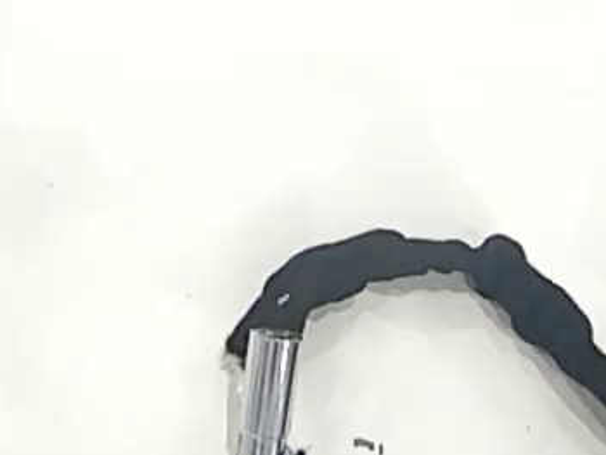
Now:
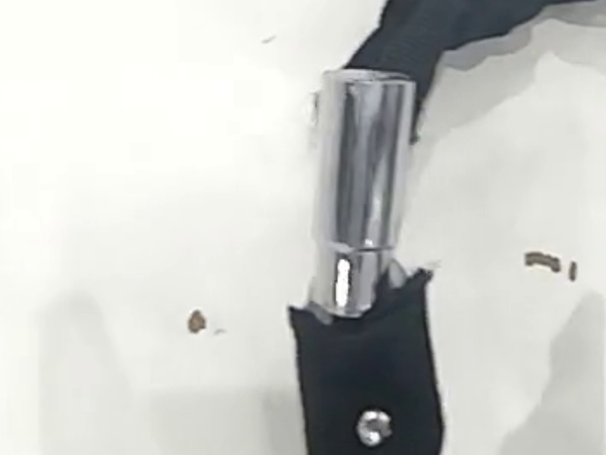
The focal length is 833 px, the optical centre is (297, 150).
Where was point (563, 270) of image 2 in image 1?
[376, 450]
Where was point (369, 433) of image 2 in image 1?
out of view
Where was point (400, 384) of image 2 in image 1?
out of view
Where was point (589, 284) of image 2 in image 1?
out of view
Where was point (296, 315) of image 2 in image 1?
out of view
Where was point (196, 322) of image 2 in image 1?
out of view
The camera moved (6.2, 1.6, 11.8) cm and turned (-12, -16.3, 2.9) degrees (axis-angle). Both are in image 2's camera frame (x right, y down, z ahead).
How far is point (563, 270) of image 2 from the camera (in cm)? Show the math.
Same point in image 1: (376, 450)
Lens distortion: small
With the camera's turn undone = (376, 450) rotated by (12, 16.3, -2.9) degrees = (630, 267)
Disparity in x = 630 − 563 = 67 px
Pixels from centre = 630 − 297 = 333 px
Depth = (focal length × move right − pixels from centre × move ahead) / disparity = (833 × 6.2 − 333 × 11.8) / 67 = (5164.6 − 3929.4) / 67 = 1235.2 / 67 = 18.4 cm
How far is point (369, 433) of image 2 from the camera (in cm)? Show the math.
Same point in image 1: out of view, so can't triangulate
Depth by eye ≈ 16.6 cm
